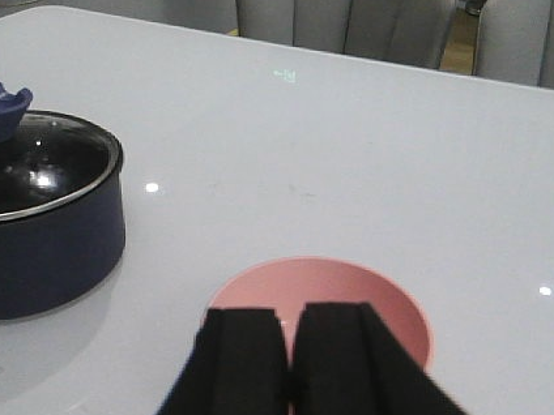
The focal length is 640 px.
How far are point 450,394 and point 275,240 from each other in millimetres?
196

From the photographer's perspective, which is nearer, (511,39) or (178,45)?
(178,45)

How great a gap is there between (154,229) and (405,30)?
3.028 ft

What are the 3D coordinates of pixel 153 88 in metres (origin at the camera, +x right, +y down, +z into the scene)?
(-0.160, -0.155, 0.829)

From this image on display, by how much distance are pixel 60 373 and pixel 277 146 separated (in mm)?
352

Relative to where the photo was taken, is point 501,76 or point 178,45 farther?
point 501,76

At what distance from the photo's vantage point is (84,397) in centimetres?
40.5

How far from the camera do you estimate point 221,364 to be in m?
0.094

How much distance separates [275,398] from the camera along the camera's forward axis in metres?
0.087

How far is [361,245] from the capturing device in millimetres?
545

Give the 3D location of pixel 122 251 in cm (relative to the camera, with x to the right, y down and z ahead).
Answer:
(-12.6, 3.5, 52.5)

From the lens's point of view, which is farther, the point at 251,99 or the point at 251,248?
the point at 251,99

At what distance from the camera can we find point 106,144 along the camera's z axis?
50.0 centimetres

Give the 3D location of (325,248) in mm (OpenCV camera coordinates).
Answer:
(41, 34, 540)

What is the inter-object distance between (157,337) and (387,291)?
0.161m

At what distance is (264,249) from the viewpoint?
0.537 meters

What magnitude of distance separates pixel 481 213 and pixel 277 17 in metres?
0.947

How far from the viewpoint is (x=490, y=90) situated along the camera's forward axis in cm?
84.1

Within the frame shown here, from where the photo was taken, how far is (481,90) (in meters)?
0.840

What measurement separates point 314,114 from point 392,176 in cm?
16.4

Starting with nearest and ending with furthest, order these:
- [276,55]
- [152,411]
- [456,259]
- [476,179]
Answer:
1. [152,411]
2. [456,259]
3. [476,179]
4. [276,55]

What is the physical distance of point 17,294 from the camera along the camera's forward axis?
446 millimetres

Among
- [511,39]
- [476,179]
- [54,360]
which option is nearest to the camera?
[54,360]
